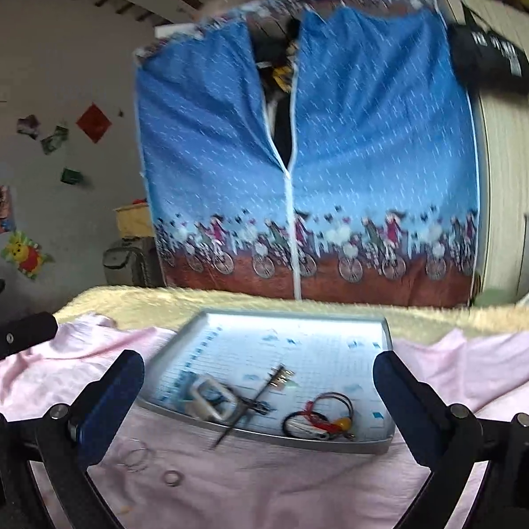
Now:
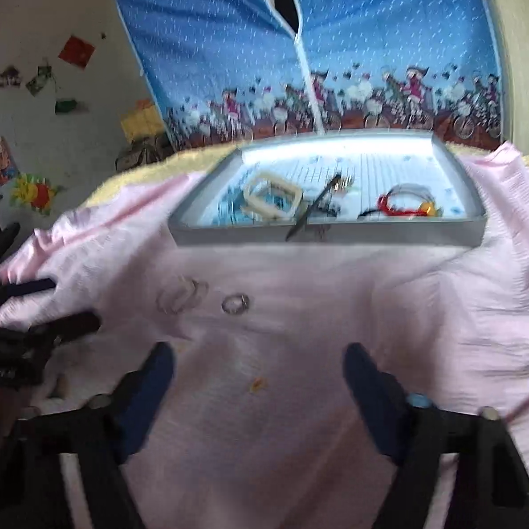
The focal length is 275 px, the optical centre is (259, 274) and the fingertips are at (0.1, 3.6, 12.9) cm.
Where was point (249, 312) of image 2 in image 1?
[180, 488]
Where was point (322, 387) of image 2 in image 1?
out of view
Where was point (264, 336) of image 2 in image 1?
[186, 510]
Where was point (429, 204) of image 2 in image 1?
[344, 419]
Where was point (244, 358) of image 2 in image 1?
[169, 523]
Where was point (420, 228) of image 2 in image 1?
[327, 445]
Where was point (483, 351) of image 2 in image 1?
out of view
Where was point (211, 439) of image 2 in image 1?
out of view
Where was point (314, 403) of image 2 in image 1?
out of view
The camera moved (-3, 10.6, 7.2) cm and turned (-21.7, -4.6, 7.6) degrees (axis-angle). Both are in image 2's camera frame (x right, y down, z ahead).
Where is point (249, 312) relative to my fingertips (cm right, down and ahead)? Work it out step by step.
In image 1: (180, 488)
Lens distortion: too large to triangulate
Estimated depth ≈ 21.5 cm
Right of the camera = (x - centre x) × depth / focal length = (249 - 259) × 21.5 / 275 = -0.8 cm
Down from the camera = (y - centre y) × depth / focal length = (312 - 274) × 21.5 / 275 = 3.0 cm
From the fingertips = (right, down, depth) - fingertips = (-0.8, 3.0, 21.5) - (0.1, 3.6, 12.9) = (-0.9, -0.6, 8.6) cm
Between the fingers? no
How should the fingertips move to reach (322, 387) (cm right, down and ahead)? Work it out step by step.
In image 1: out of view, so can't triangulate
Estimated depth ≈ 14.3 cm
Right of the camera ≈ 3.6 cm
Down from the camera ≈ 6.4 cm
From the fingertips = (right, down, depth) - fingertips = (3.6, 6.4, 14.3) - (0.1, 3.6, 12.9) = (3.5, 2.8, 1.4) cm
Between the fingers? no
